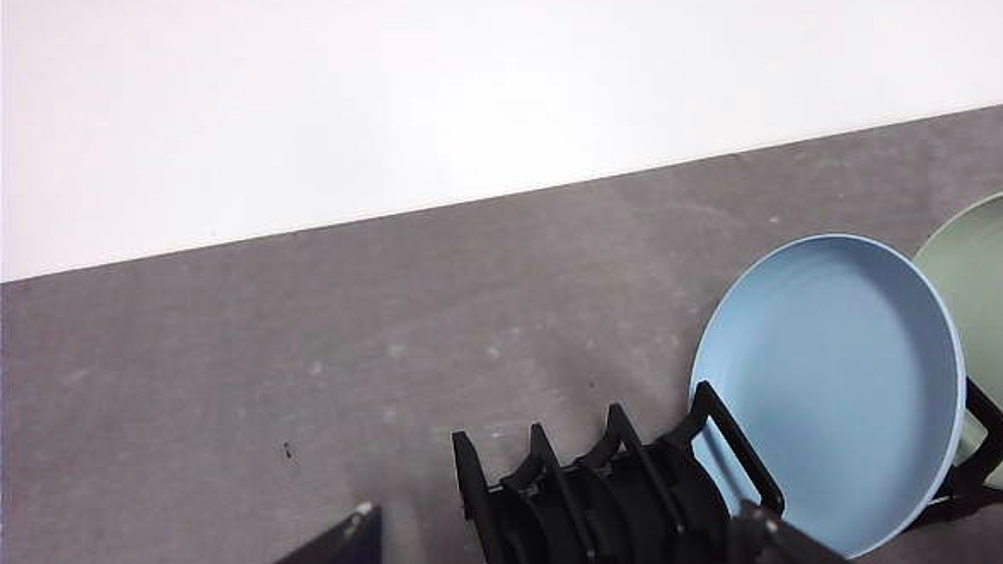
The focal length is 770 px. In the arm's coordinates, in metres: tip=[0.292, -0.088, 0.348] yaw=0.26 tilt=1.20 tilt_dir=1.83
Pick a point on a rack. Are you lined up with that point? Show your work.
Rack: pixel (580, 534)
Spot straight below the gripper: below the image
Gap right in the image ≈ 0.010 m
Gap up in the image ≈ 0.187 m
Image right, in the arm's axes = (cos(yaw), sin(yaw)) = (cos(0.26), sin(0.26)) = (0.966, 0.257)
Image up, in the arm's axes = (-sin(yaw), cos(yaw)) = (-0.257, 0.966)
Move = gap right · image right + gap up · image up = 0.010 · (0.966, 0.257) + 0.187 · (-0.257, 0.966) = (-0.038, 0.183) m
New position = tip + move = (0.292, -0.088) + (-0.038, 0.183) = (0.254, 0.095) m
Distance to move = √((-0.038)² + 0.183²) = 0.187 m
Lined up (within 0.02 m)? 0.187 ≥ 0.02, so no
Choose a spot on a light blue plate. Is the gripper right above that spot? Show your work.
Light blue plate: pixel (836, 391)
Spot straight below the gripper: below the image
Gap right in the image ≈ 0.173 m
Gap up in the image ≈ 0.279 m
Image right, in the arm's axes = (cos(yaw), sin(yaw)) = (cos(0.26), sin(0.26)) = (0.966, 0.257)
Image up, in the arm's axes = (-sin(yaw), cos(yaw)) = (-0.257, 0.966)
Move = gap right · image right + gap up · image up = 0.173 · (0.966, 0.257) + 0.279 · (-0.257, 0.966) = (0.095, 0.314) m
New position = tip + move = (0.292, -0.088) + (0.095, 0.314) = (0.387, 0.226) m
Distance to move = √(0.095² + 0.314²) = 0.328 m
Lined up (within 0.02 m)? 0.328 ≥ 0.02, so no
